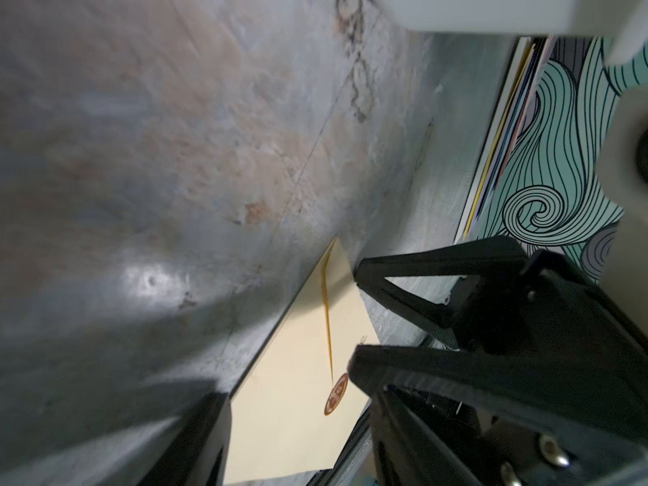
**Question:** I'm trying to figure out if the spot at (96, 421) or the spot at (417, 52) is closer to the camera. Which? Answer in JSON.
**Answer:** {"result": "spot at (96, 421)"}

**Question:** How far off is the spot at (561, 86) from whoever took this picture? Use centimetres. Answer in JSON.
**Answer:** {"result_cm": 58}

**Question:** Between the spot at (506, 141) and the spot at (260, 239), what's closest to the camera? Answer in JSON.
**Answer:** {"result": "spot at (260, 239)"}

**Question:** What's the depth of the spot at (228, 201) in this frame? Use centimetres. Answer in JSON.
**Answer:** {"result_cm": 7}

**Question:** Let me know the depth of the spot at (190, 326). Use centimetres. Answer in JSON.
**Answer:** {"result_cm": 7}

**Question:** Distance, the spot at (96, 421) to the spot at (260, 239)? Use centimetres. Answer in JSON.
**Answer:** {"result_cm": 6}

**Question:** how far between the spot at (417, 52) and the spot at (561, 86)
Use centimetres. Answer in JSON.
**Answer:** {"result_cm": 64}

